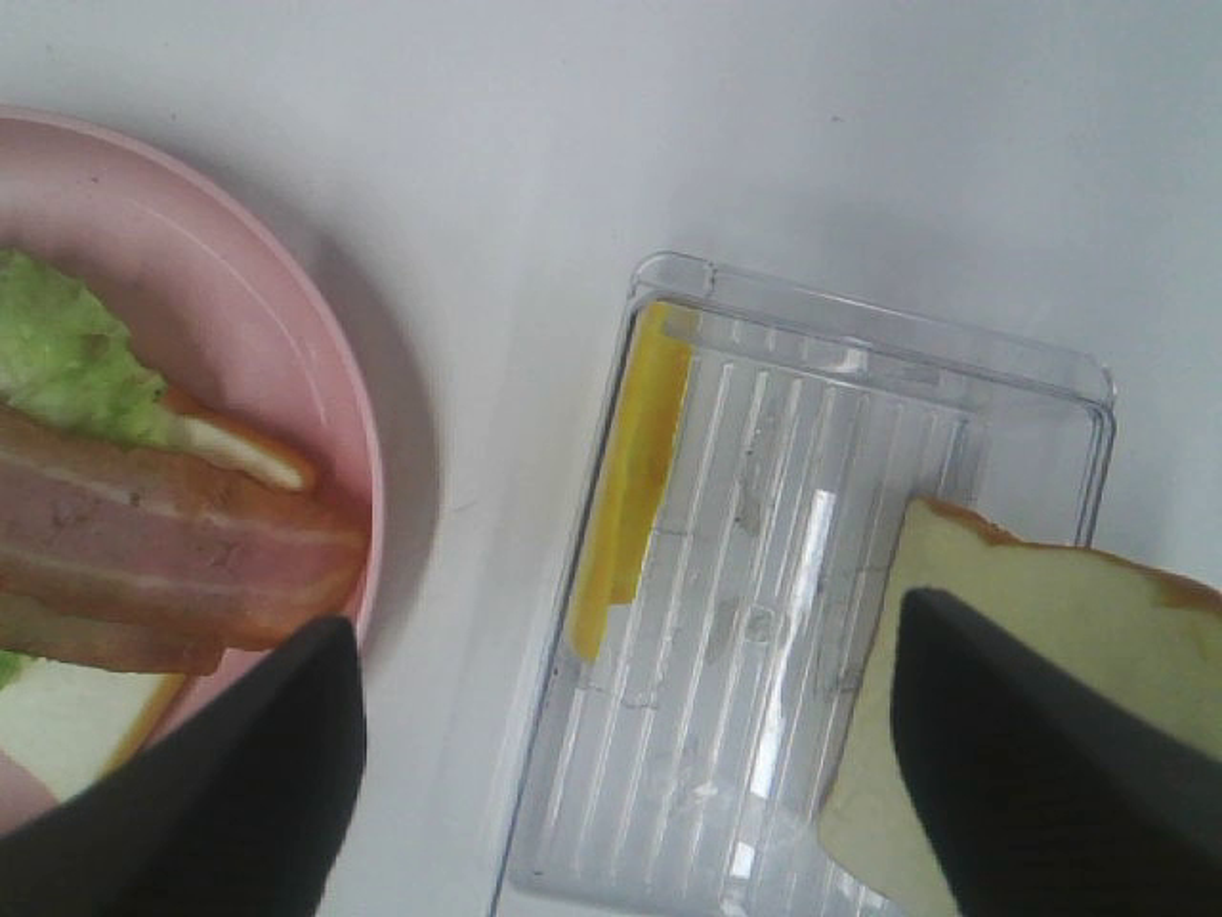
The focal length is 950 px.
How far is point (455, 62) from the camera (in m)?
0.284
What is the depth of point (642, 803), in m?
0.292
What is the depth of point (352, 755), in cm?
11.5
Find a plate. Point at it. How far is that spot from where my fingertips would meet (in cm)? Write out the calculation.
Where the fingertips would meet: at (612, 670), depth: about 12.0 cm
Plate: at (222, 314), depth: about 27.0 cm
Forward = object depth - fingertip depth = 27.0 - 12.0 = 15.0 cm
Right of the fingertips: about -10.9 cm
Down from the fingertips: about -6.2 cm
Distance = sqrt(forward^2 + right^2 + down^2) = sqrt(15.0^2 + (-10.9)^2 + (-6.2)^2) = 19.6 cm
